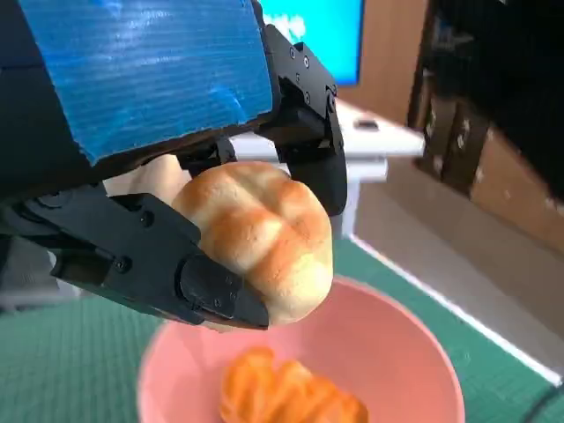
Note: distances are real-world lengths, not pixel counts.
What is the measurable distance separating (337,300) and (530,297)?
1756 millimetres

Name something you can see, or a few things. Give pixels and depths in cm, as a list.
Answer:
- bowl (400, 344): 26.9 cm
- orange bread (291, 397): 22.5 cm

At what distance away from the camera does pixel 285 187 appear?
0.139 meters

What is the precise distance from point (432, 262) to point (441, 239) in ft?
0.953

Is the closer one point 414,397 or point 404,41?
point 414,397

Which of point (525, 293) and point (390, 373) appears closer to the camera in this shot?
point (390, 373)

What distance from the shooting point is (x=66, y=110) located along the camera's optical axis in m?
0.051

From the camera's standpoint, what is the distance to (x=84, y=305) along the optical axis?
392 millimetres

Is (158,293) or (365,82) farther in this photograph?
(365,82)

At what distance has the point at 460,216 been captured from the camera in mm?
2415

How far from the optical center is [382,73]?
305.7cm

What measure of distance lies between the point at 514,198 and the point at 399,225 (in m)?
0.792

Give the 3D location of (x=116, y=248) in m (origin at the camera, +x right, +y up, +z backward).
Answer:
(-0.035, -0.007, -0.074)

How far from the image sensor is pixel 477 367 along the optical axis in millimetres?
338

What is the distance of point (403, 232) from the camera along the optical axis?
7.059 ft

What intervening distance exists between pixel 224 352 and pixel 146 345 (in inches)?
3.93

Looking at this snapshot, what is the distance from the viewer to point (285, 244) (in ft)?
0.428

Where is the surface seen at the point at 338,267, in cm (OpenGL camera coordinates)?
(8.2, -7.6, -49.2)
